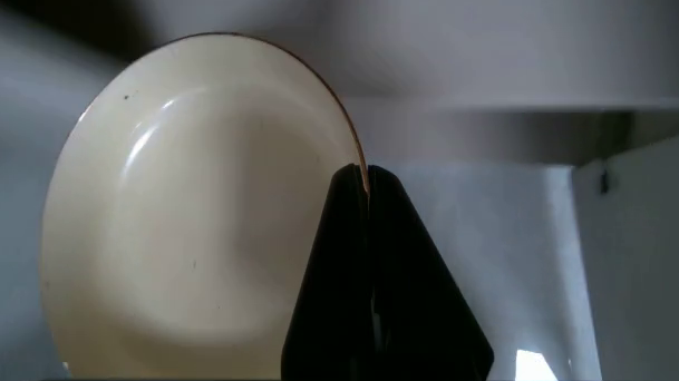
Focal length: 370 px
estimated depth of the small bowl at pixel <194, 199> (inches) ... 6.6
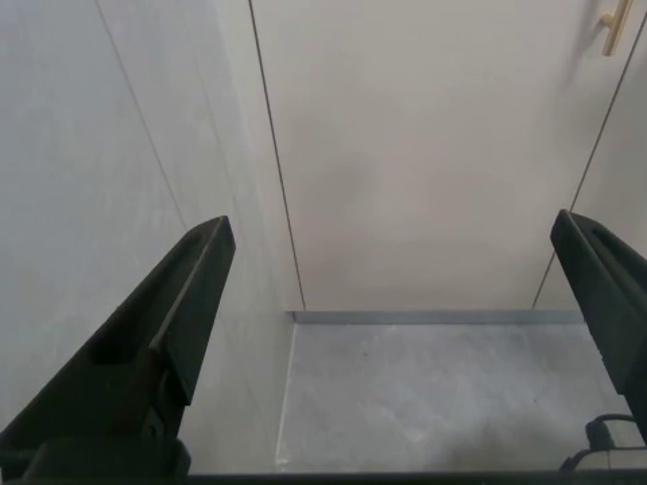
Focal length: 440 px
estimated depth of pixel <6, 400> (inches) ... 7.3
